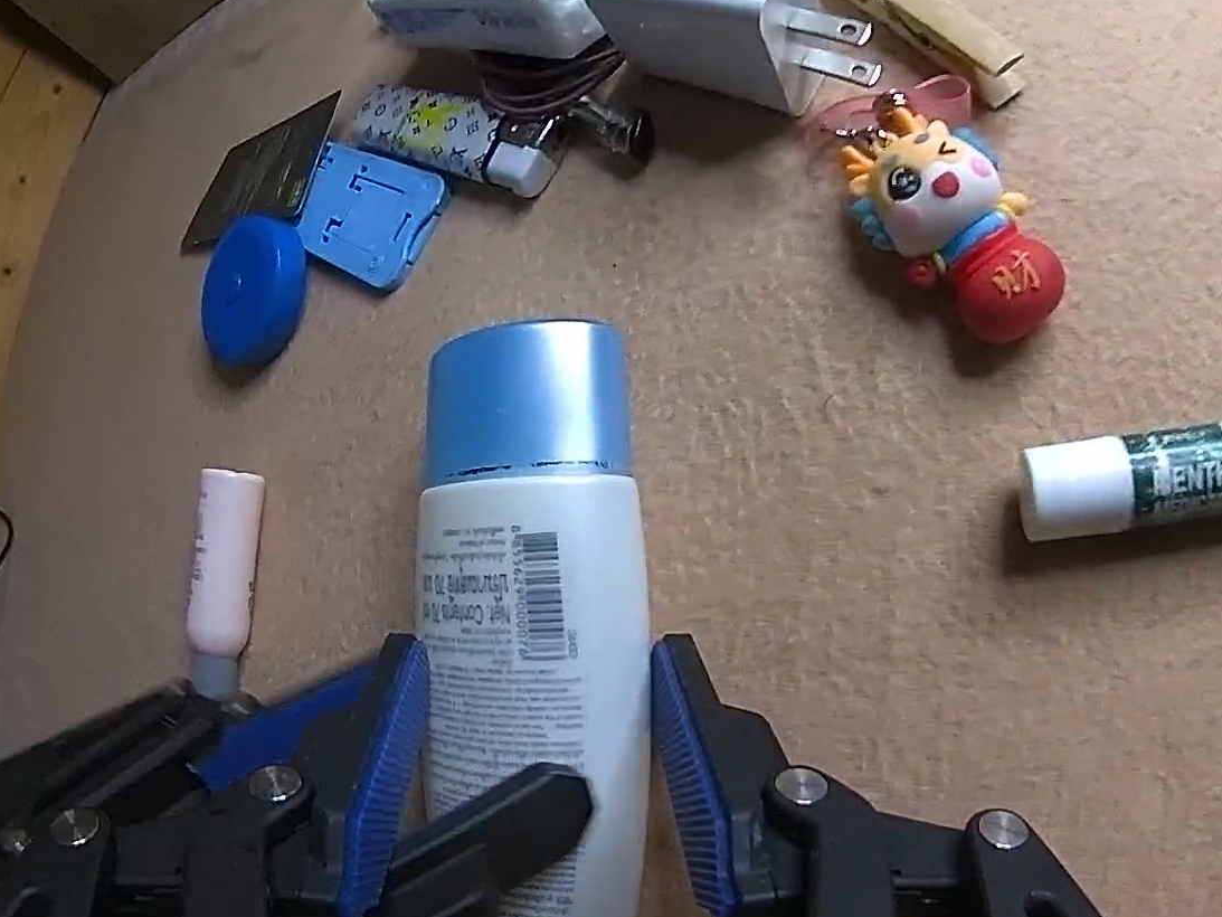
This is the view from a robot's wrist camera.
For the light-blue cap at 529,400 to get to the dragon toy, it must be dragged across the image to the right.
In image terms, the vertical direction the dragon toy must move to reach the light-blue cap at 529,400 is down.
